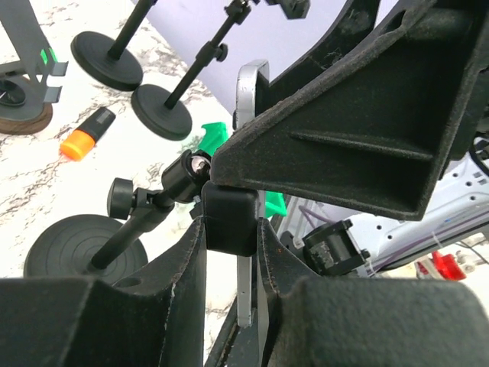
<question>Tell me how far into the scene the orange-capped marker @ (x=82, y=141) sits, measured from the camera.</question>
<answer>35.1 centimeters</answer>
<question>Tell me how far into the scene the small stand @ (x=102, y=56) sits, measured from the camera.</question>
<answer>46.1 centimeters</answer>
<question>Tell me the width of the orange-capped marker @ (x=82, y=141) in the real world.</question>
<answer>2.7 centimeters</answer>
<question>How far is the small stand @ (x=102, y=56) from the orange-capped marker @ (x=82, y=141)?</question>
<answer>18.7 centimeters</answer>
